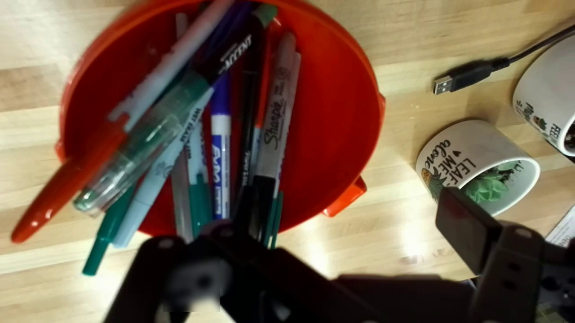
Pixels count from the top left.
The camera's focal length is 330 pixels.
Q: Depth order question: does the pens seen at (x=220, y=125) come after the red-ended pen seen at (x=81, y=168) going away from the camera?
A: yes
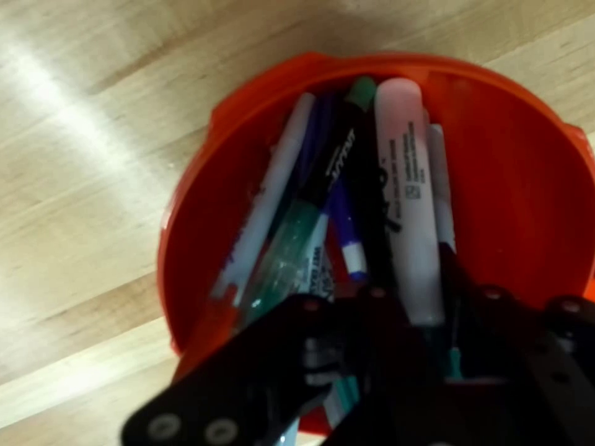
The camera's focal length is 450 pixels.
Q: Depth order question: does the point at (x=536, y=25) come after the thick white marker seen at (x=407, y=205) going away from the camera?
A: yes
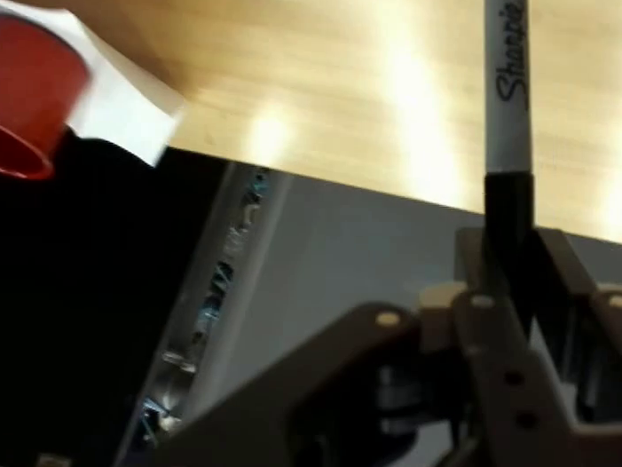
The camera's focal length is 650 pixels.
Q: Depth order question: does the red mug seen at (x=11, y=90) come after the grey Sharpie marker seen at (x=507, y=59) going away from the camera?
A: yes
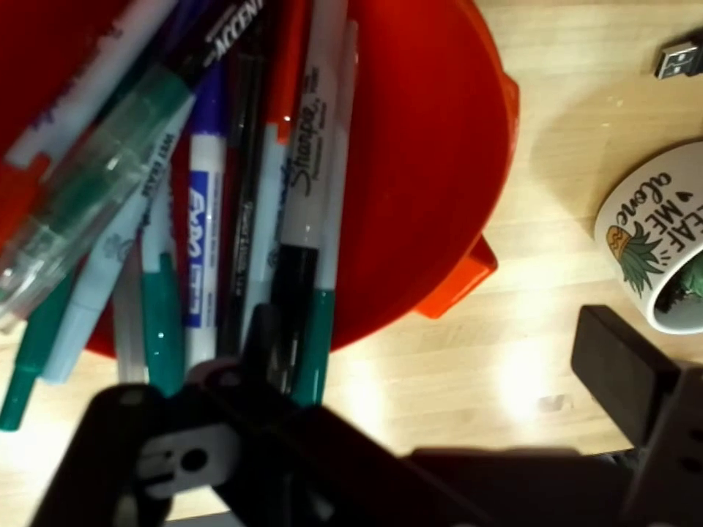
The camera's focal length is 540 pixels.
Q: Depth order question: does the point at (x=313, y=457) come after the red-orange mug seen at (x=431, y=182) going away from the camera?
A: no
